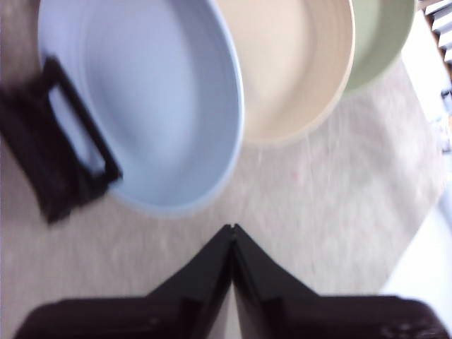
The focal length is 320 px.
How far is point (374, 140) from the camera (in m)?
0.60
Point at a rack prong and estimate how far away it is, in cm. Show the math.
Location: (57, 162)
Opposite edges: (21, 83), (88, 203)
Size in pixels = sqrt((88 - 21)**2 + (203 - 83)**2) = 137 px
True size ~ 12.1 cm
Distance = focal length * true size / size in pixels = 320 * 12.1 / 137 = 28.3 cm
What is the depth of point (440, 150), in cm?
73.5
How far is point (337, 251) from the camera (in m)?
0.49
